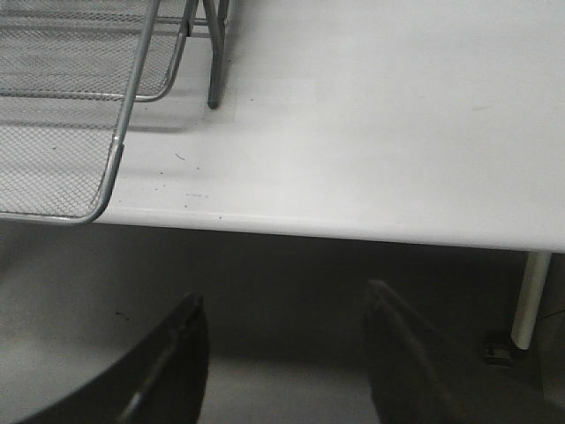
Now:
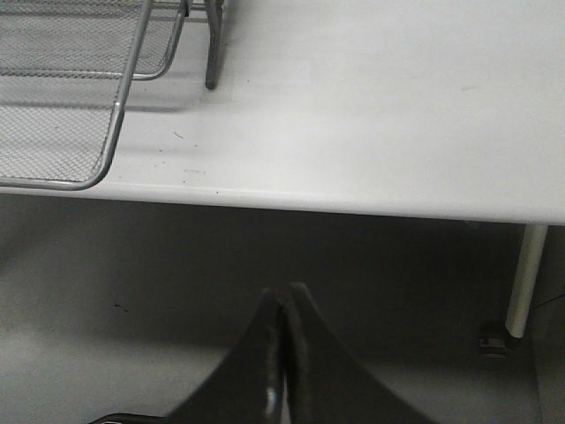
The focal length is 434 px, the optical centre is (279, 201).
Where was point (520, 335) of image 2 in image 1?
[526, 347]
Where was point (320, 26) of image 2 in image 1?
[326, 42]
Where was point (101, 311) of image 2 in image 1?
[103, 319]
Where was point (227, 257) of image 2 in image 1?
[229, 265]
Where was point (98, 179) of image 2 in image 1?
[96, 215]
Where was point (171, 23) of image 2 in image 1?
[173, 39]
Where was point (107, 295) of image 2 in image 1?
[108, 303]
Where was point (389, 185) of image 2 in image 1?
[398, 210]
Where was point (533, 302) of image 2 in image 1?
[540, 313]
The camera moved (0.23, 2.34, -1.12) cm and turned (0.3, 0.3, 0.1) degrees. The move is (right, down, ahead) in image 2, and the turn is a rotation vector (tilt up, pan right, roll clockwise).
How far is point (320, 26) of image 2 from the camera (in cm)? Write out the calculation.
Same point in image 1: (326, 42)
Lens distortion: small
With the camera's turn undone = (326, 42) rotated by (-0.3, -0.3, -0.1) degrees = (323, 45)
Shift in y = 45 - 26 = 19 px
Pixels from centre = 45 - 201 = -156 px
Depth = (focal length * move down - pixels from centre * move ahead) / shift = (434 * 2.34 - (-156) * (-1.12)) / 19 = (1015.56 - 174.72) / 19 = 840.84 / 19 = 44.3 cm
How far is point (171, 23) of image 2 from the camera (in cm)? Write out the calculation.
Same point in image 1: (173, 39)
Lens distortion: small
With the camera's turn undone = (173, 39) rotated by (-0.3, -0.3, -0.1) degrees = (171, 42)
Shift in y = 42 - 23 = 19 px
Pixels from centre = 42 - 201 = -159 px
Depth = (focal length * move down - pixels from centre * move ahead) / shift = (434 * 2.34 - (-159) * (-1.12)) / 19 = (1015.56 - 178.08) / 19 = 837.48 / 19 = 44.1 cm
